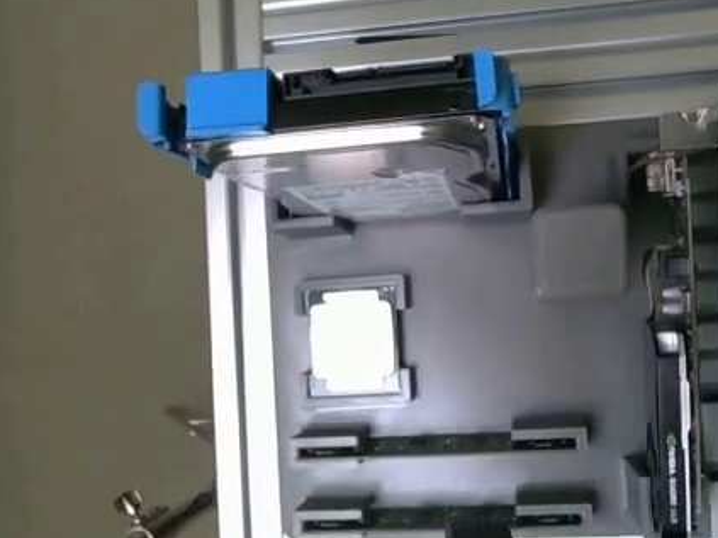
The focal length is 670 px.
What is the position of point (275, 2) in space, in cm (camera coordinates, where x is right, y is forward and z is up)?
(-4.5, 38.1, 14.7)

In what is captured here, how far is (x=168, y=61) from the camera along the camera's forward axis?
1.34m

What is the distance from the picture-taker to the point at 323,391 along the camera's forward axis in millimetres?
343

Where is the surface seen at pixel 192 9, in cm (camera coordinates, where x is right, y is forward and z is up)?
(-31.5, 133.3, 49.7)

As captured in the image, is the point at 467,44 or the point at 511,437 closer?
the point at 511,437

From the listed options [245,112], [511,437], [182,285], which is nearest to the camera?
[245,112]

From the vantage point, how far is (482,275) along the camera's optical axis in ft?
1.10

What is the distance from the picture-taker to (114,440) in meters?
1.32

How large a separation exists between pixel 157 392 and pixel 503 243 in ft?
3.59

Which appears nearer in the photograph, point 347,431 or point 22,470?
point 347,431

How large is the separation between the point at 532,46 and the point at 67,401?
1.26 metres

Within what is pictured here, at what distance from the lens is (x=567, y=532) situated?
0.993 ft

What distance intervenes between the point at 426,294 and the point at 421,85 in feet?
0.52

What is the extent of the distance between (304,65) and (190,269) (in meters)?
0.97

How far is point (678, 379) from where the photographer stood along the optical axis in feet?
0.79

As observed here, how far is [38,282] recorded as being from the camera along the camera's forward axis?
4.523ft

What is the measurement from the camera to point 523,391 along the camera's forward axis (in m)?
0.33

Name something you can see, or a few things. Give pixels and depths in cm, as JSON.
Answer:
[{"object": "square processor chip", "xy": [355, 341], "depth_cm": 33.7}, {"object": "blue bracket", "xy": [231, 104], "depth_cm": 20.8}, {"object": "grey tray", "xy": [447, 260], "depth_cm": 34.1}]
